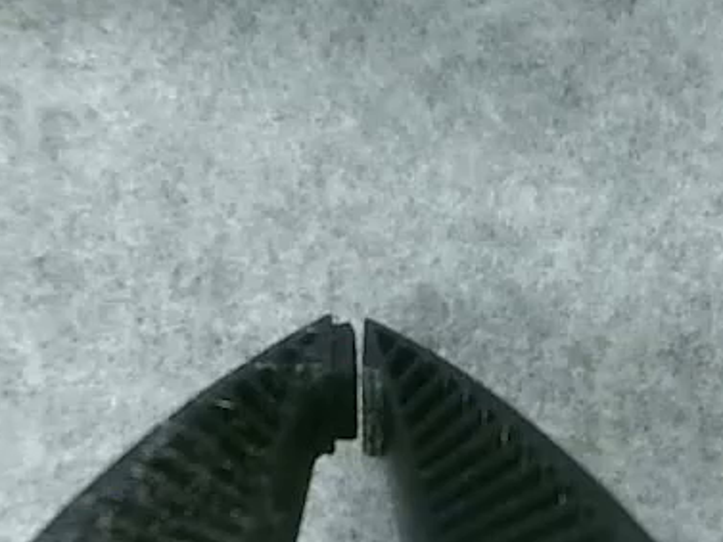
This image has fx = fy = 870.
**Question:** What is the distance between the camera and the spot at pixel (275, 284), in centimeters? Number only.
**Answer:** 13.8

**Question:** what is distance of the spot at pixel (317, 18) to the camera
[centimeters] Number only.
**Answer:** 13.8

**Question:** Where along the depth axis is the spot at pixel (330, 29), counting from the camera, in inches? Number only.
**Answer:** 5.4

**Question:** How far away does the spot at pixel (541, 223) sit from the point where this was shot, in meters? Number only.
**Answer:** 0.137

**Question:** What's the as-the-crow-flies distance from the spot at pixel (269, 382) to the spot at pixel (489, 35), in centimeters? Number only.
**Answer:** 6.6

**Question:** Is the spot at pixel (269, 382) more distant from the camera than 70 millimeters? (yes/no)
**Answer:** yes

